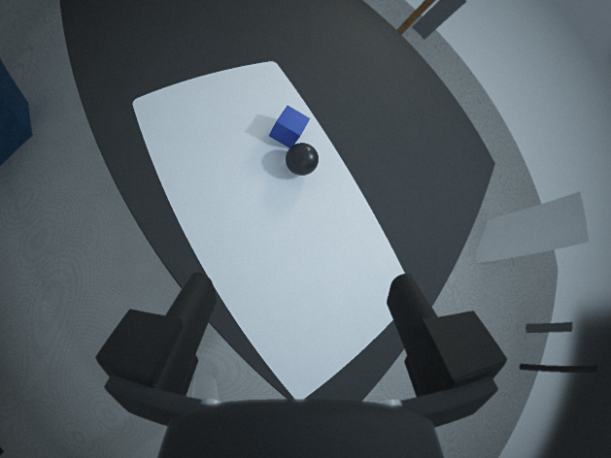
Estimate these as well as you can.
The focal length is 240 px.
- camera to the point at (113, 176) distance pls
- approximately 8.2 inches
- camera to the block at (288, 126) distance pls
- approximately 10.5 inches
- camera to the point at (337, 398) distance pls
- approximately 10.2 inches
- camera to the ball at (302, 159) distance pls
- approximately 10.3 inches
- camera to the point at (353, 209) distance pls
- approximately 12.6 inches
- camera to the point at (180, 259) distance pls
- approximately 8.9 inches
